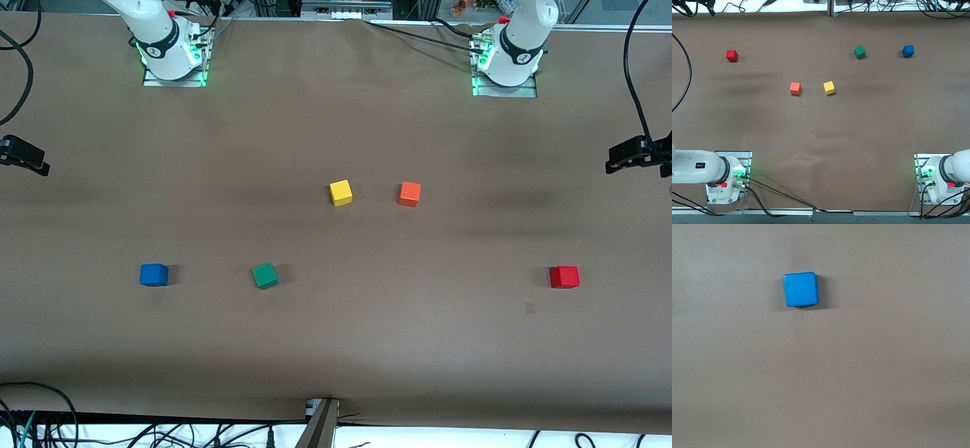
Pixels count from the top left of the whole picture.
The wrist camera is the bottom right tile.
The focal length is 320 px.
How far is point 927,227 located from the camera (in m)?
0.523

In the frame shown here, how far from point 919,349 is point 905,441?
17.2cm

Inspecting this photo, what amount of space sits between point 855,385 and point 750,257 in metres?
0.284

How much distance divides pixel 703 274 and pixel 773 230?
0.469 ft

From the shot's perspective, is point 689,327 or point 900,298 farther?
point 689,327

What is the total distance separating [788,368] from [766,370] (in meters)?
0.040

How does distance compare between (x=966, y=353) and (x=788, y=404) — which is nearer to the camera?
(x=966, y=353)

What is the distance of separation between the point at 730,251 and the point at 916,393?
0.403 metres

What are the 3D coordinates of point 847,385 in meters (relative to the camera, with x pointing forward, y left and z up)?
(0.565, -0.048, -0.089)

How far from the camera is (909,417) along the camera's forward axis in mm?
560

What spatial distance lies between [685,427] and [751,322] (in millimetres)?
236

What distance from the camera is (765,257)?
21.91 inches

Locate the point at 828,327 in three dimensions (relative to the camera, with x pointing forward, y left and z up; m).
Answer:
(0.558, -0.014, 0.014)

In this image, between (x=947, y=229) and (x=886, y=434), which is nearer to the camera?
(x=947, y=229)

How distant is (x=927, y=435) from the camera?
56.0 cm

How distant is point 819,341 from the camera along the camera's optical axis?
0.562 m

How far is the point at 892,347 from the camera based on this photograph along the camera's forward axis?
0.550 m

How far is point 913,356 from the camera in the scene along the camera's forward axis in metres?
0.548

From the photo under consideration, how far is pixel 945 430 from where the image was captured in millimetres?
555

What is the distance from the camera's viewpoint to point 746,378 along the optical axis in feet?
1.914

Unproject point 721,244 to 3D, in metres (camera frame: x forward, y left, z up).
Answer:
(0.562, 0.167, 0.152)
